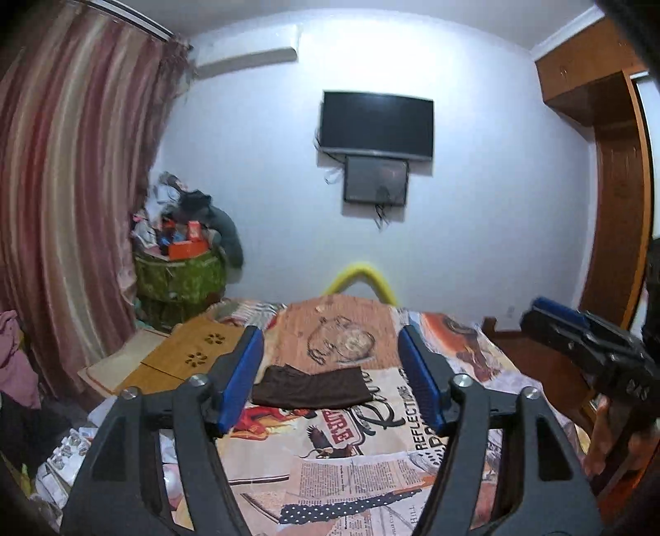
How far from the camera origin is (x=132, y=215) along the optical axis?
1.373 meters

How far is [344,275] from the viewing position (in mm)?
1718

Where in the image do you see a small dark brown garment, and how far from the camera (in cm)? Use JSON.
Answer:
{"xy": [310, 387], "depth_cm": 56.2}

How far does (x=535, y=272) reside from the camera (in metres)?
1.577

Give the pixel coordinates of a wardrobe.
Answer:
(611, 198)

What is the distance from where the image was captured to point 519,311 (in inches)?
65.82

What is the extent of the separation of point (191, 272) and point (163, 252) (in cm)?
24.5

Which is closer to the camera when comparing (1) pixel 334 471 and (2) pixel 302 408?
(1) pixel 334 471

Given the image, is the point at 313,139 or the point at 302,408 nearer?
the point at 302,408

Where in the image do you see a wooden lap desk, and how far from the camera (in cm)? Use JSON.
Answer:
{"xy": [194, 355], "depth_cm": 70.8}

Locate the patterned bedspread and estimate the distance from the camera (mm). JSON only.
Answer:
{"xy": [362, 445], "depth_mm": 373}

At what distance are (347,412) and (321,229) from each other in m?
1.332

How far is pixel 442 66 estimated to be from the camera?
1265 millimetres

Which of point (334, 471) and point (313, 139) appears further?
point (313, 139)

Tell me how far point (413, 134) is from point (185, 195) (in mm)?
1528

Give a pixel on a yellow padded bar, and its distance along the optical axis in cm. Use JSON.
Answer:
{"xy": [361, 270], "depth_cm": 169.6}

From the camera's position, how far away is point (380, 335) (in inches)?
33.28

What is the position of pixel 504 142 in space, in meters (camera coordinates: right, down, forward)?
(1.259, -0.900, 1.367)

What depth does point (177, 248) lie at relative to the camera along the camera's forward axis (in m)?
1.324

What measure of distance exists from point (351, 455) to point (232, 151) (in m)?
1.845

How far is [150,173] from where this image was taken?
1538 mm

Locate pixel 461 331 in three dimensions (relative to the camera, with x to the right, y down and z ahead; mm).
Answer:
(498, 248, 864)
